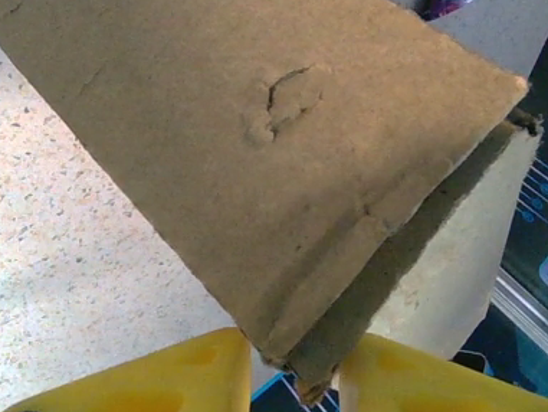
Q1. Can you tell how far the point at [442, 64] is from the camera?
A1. Looks like 8.2 cm.

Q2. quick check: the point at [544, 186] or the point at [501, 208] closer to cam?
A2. The point at [501, 208] is the nearer one.

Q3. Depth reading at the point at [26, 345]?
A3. Roughly 34.0 cm from the viewpoint.

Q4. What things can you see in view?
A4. A worn brown cardboard piece that looks like a box, two yellow gripper fingers, a pale speckled surface, and some dark items with blue markings.

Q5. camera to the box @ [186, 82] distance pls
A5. It's about 9.4 cm away.

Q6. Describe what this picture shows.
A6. Two yellow gripper fingers reach toward the corner of a worn brown cardboard object above a pale speckled surface.

